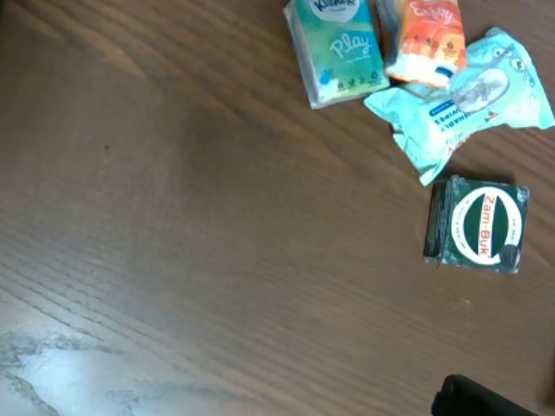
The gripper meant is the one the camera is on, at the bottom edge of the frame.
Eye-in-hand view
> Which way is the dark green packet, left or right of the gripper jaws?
Right
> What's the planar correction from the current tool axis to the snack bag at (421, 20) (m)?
0.134 m to the right, 0.073 m up
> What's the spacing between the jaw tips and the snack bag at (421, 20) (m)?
0.294 m
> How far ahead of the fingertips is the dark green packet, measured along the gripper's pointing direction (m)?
0.229 m
